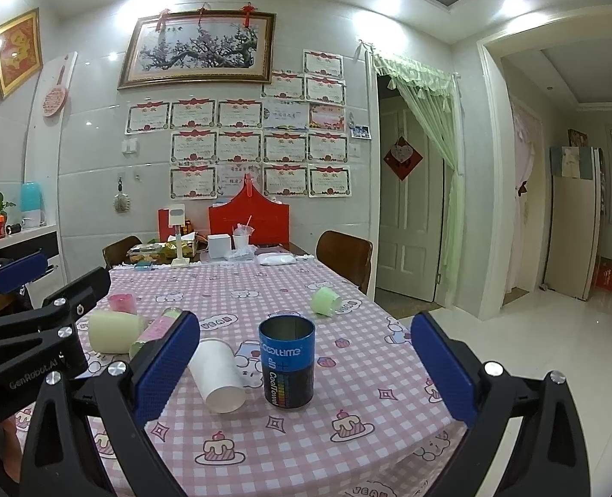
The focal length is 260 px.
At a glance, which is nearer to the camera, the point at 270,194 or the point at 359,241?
the point at 359,241

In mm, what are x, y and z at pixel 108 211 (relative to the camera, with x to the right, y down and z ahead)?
(-1163, -205, 1235)

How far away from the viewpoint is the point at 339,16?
138.3cm

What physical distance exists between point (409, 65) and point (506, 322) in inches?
89.29

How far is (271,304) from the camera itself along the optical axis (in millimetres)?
629

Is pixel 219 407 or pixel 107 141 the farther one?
pixel 107 141

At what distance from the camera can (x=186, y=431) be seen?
0.775ft

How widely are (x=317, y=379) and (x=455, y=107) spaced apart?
2.362 meters

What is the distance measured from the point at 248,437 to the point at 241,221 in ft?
3.714

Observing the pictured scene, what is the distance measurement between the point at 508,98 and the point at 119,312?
9.165 ft

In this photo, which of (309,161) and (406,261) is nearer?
(309,161)

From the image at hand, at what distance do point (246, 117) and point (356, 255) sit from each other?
101.9cm

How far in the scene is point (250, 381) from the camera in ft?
1.145

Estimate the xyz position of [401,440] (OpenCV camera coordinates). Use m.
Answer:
(0.109, 0.221, 0.230)

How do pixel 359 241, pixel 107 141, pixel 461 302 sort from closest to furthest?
pixel 359 241 < pixel 107 141 < pixel 461 302

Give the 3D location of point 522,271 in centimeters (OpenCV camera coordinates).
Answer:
(254.0, 29.7, 233.3)

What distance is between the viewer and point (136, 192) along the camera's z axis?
1.273 meters

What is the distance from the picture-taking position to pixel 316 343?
18.12 inches

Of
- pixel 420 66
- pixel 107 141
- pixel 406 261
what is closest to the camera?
pixel 107 141

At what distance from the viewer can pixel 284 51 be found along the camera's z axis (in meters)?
1.350

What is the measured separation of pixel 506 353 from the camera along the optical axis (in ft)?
4.427

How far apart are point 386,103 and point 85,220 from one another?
273.5 centimetres

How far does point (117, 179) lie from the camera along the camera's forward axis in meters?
1.220
